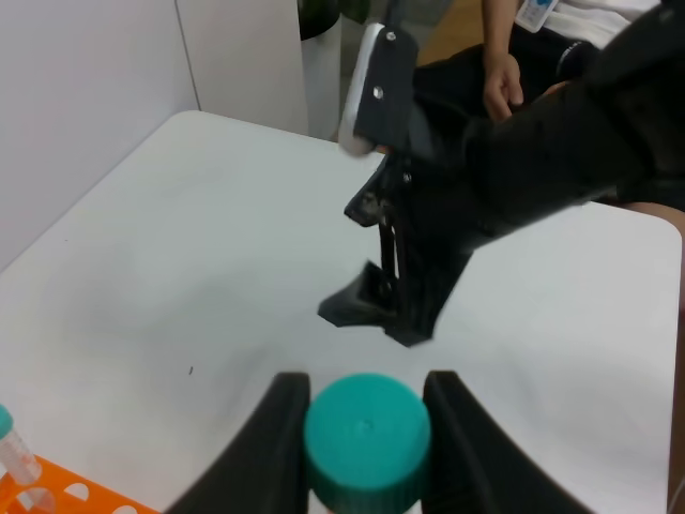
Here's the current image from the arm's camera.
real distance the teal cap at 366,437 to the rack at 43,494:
36.5 cm
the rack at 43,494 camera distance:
39.1 cm
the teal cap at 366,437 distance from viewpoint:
9.7 cm
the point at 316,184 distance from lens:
68.9 cm
